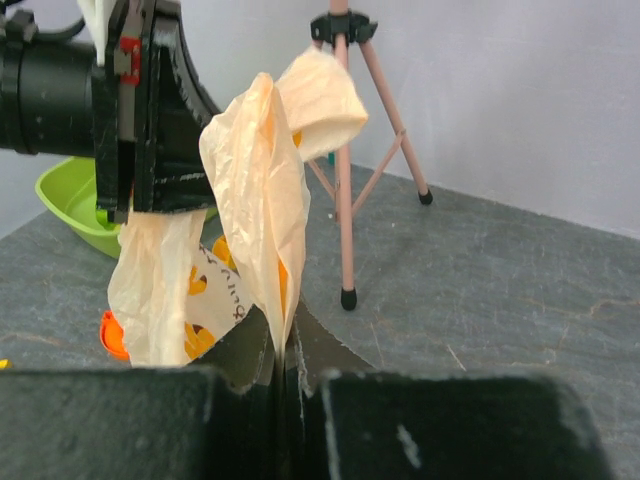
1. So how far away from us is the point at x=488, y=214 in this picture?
About 66.7 cm
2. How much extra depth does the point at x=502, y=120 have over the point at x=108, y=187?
About 41.6 cm
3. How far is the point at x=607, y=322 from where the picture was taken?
About 51.4 cm
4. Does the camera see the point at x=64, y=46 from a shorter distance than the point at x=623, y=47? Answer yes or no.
Yes
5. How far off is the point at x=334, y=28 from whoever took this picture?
About 44.3 cm
